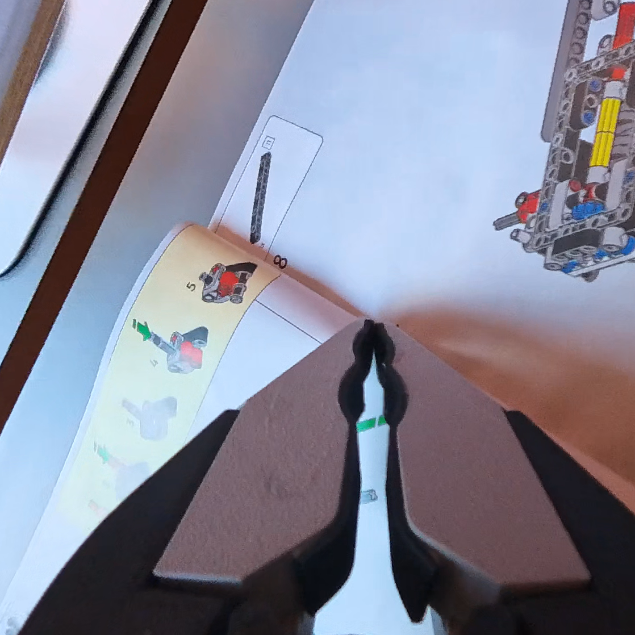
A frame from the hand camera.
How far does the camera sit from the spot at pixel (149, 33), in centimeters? Estimated at 24 centimeters.
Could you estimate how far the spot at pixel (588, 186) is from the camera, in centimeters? Maybe 14 centimeters.
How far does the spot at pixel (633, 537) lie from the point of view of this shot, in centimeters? Approximately 6 centimeters.
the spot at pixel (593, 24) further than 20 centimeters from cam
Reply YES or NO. NO
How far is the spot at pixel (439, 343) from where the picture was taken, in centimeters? I'd estimate 15 centimeters.
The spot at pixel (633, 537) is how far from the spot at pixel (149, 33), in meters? roughly 0.27 meters
